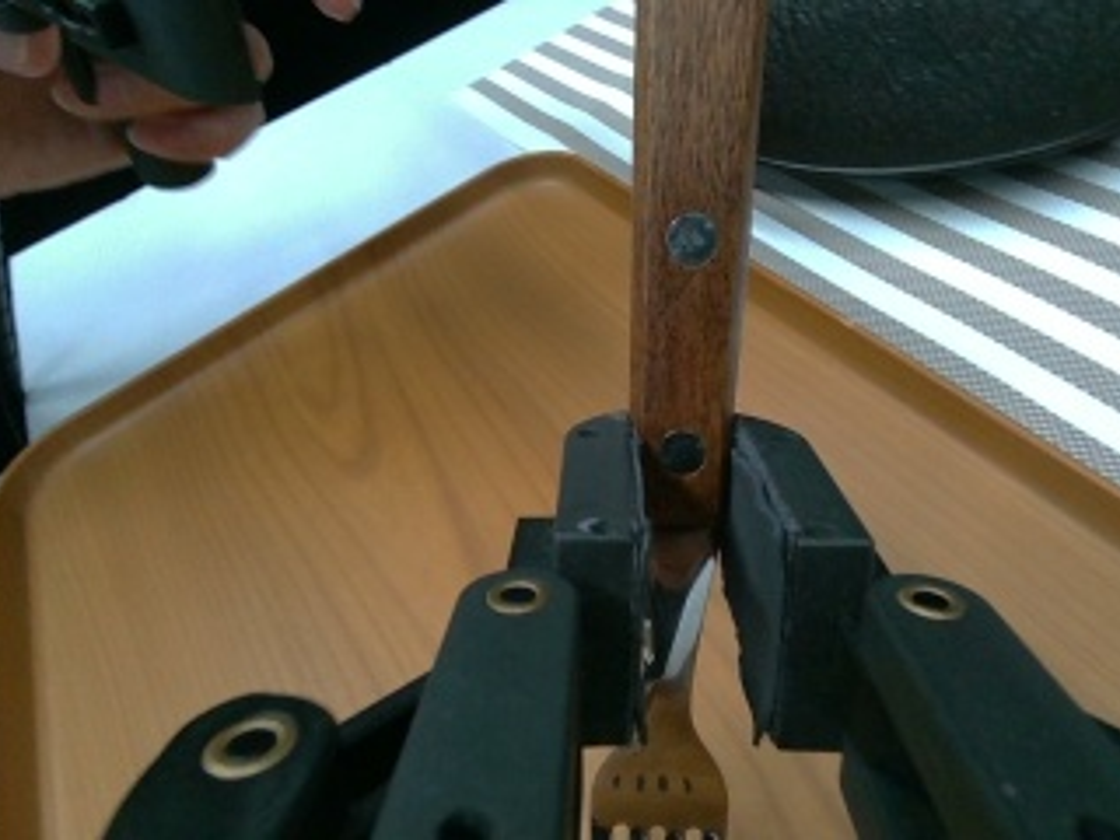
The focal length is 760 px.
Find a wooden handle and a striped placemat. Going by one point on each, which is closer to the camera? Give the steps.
Wooden handle: pixel (701, 36), depth: about 7.6 cm
Striped placemat: pixel (1107, 281), depth: about 23.1 cm
Comparison: 7.6 < 23.1
Closer to the camera: wooden handle
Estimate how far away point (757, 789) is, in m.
0.16
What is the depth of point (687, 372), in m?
0.08
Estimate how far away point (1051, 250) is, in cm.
24.4
